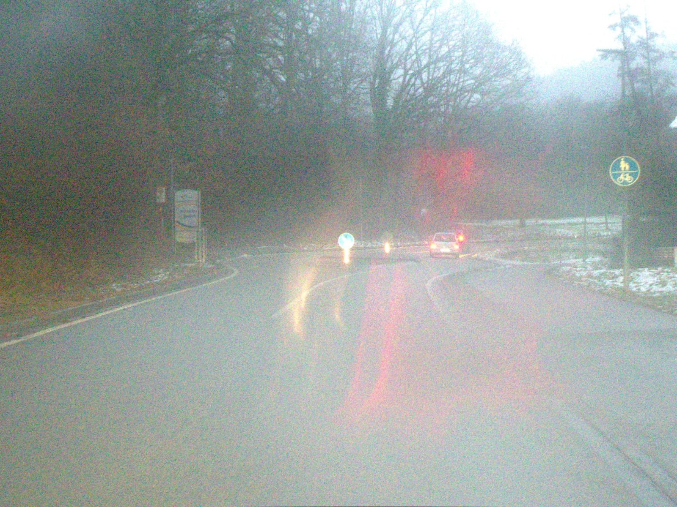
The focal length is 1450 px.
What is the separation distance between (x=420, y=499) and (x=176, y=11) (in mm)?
46057

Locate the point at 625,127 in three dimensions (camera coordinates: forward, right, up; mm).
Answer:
(29100, 5774, 2517)

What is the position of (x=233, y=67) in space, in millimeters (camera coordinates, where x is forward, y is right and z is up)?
(53400, -3876, 6810)

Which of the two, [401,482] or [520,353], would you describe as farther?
[520,353]

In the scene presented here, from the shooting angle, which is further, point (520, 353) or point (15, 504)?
point (520, 353)

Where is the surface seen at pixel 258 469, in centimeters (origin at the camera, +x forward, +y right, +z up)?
(921, -51, -136)

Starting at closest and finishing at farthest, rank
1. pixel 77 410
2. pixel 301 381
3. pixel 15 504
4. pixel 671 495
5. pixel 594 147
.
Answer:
pixel 15 504 → pixel 671 495 → pixel 77 410 → pixel 301 381 → pixel 594 147

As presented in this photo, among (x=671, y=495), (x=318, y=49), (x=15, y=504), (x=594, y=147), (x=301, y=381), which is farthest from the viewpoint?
(x=318, y=49)

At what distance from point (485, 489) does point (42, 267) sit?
22305 mm

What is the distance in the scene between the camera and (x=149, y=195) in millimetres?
41849

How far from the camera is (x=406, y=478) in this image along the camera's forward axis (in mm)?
8933

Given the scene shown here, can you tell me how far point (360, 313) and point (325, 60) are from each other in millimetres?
11606

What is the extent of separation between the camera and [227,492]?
8.35 meters

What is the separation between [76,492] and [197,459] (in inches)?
51.4

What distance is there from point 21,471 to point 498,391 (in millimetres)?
5706

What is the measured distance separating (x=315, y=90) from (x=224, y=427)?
1930 inches

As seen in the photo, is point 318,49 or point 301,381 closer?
point 301,381

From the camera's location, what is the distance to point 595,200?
96.0ft

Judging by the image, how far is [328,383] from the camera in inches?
556

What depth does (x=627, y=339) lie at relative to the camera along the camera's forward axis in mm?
19546

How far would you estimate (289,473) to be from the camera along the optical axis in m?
9.02

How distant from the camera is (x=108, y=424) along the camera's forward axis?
1097cm

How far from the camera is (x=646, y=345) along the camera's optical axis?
18804 millimetres
